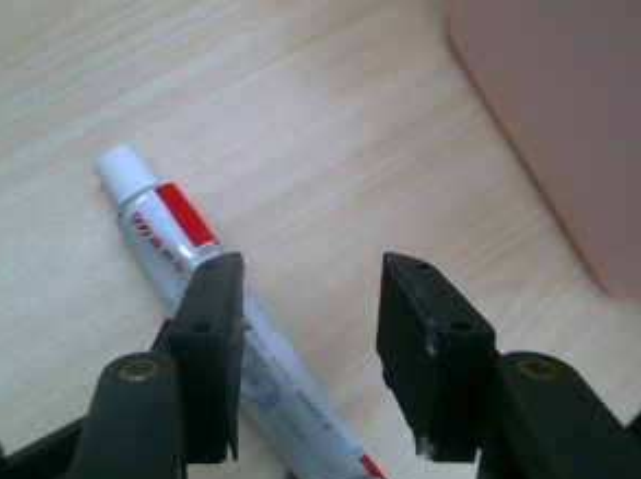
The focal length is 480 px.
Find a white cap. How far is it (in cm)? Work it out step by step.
Position in the image: (125, 176)
Endpoints: (106, 184), (141, 162)
Size in pixels = sqrt((141 - 106)**2 + (184 - 162)**2) = 41 px
Real size ~ 1.2 cm
Depth = focal length * real size / size in pixels = 480 * 1.2 / 41 = 14.0 cm
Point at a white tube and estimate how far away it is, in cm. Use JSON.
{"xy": [171, 241], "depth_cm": 13.4}
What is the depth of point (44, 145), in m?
0.150
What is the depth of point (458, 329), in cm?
7.7
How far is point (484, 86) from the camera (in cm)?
18.3
